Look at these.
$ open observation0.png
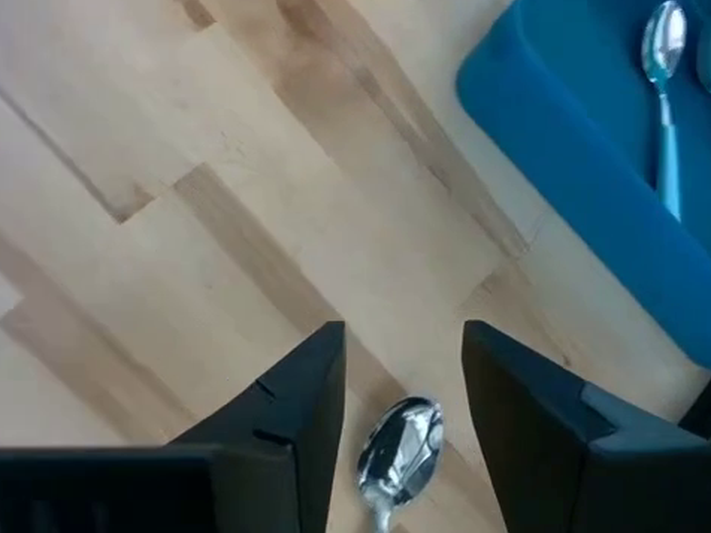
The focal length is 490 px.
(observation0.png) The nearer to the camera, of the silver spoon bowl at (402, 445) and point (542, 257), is the silver spoon bowl at (402, 445).
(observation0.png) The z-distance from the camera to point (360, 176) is 23 cm.
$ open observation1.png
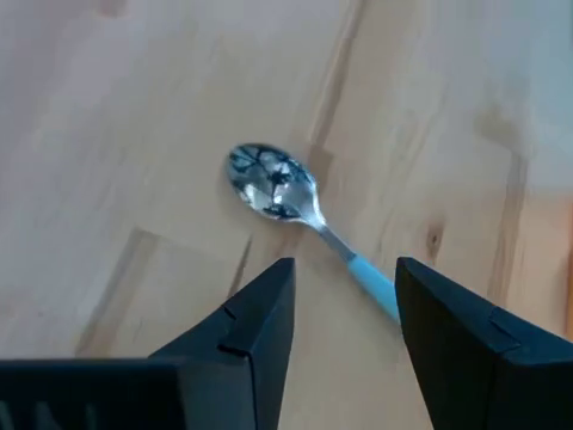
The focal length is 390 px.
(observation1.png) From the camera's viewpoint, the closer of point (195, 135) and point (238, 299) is point (238, 299).
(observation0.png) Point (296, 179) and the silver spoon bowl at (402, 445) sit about 13 cm from each other.
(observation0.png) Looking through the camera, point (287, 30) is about 22 cm away.
